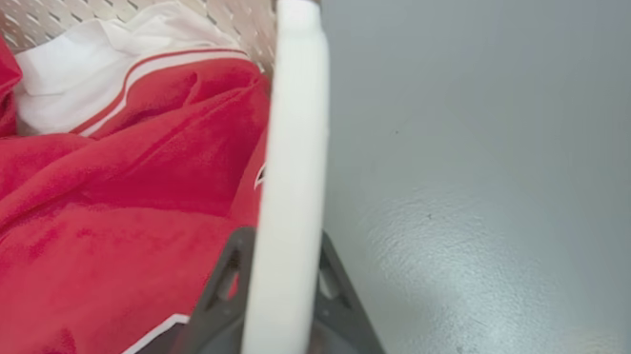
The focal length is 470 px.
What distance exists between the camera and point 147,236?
17.5 cm

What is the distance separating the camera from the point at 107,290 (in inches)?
6.35

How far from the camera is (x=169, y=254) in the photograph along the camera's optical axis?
0.170 meters

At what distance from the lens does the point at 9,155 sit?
0.196 meters

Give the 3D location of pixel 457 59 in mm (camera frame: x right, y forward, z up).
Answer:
(64, 226, 53)

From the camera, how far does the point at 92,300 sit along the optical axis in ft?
0.524

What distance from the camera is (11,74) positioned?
0.205m

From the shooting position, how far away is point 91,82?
0.685ft

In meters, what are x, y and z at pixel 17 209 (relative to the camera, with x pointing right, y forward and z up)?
(-0.122, 0.180, -0.013)

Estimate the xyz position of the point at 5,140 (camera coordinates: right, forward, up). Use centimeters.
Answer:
(-14.3, 20.2, 1.7)

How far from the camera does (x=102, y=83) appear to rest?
0.207 m

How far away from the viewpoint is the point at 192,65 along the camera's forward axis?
0.186 meters
